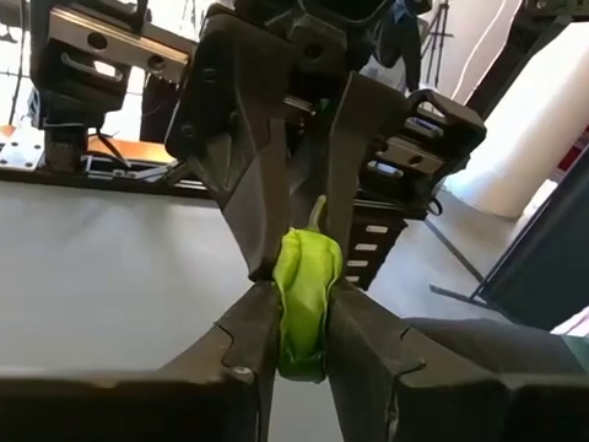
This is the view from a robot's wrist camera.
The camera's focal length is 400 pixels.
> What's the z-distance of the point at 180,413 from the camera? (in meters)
0.03m
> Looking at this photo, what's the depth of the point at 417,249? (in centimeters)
255cm
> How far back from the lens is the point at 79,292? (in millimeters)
407mm
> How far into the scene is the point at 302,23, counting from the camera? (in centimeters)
15cm
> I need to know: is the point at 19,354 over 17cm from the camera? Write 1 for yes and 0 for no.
1
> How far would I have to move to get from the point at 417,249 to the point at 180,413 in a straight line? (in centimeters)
264cm
